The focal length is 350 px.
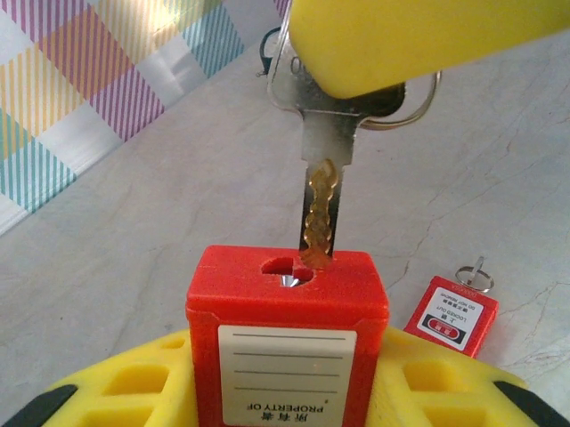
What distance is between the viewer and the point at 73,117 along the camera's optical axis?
1.655 feet

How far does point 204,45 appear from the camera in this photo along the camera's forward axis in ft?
1.861

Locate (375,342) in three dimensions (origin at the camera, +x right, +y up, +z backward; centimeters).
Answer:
(1.8, -2.4, -6.5)

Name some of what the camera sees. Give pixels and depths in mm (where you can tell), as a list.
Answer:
- key ring (474, 279)
- silver key (322, 200): 70 mm
- red padlock (287, 330): 65 mm

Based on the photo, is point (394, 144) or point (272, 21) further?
point (272, 21)

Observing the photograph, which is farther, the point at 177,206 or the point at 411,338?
the point at 177,206

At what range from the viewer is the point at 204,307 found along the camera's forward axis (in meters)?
0.063

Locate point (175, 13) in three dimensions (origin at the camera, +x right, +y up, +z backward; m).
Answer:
(-0.157, 0.303, -0.522)

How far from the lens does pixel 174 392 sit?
60mm

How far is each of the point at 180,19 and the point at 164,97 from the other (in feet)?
0.392

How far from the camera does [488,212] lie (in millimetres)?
259

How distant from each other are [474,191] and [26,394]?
424mm

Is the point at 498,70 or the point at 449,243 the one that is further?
the point at 498,70

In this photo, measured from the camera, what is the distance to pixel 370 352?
6.7 centimetres

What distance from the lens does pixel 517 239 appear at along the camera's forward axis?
0.782ft

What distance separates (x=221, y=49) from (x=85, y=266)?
406 mm

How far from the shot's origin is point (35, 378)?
0.320 m

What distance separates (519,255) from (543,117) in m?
0.139
